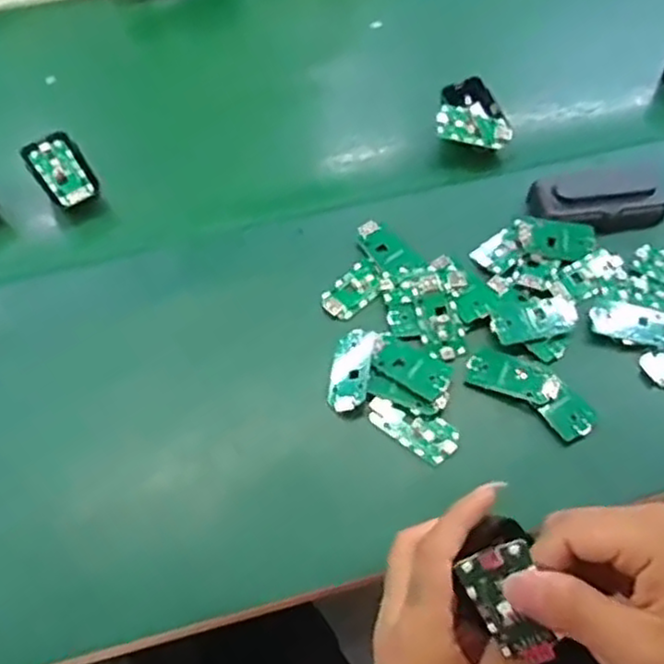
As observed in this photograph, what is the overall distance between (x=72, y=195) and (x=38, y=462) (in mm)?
231

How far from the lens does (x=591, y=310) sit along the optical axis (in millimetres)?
522

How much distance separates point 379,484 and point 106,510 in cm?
18.6

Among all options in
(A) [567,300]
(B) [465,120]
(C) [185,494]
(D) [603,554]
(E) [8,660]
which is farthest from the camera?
(B) [465,120]

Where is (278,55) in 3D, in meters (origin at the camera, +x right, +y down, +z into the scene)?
(-0.067, -0.345, 0.903)

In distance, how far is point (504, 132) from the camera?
2.015 ft

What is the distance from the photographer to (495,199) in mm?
633

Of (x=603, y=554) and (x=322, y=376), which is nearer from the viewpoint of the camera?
(x=603, y=554)

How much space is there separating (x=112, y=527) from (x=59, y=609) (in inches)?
2.30

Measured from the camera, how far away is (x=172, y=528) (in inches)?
18.34

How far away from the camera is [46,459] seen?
49.9 centimetres

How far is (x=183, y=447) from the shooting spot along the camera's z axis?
498 millimetres

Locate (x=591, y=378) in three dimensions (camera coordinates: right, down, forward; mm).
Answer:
(187, 34, 499)

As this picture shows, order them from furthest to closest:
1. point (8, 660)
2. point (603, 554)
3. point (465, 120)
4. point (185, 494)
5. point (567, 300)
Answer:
point (465, 120)
point (567, 300)
point (185, 494)
point (8, 660)
point (603, 554)

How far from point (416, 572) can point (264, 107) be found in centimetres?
74.2

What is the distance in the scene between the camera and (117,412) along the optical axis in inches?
20.40

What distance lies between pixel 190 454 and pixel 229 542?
7.1 centimetres

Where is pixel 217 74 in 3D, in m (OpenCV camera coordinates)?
(-0.138, -0.310, 0.869)

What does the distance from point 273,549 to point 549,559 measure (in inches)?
8.37

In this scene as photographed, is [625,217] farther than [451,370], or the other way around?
[625,217]

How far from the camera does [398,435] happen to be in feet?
1.573

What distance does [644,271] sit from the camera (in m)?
0.545
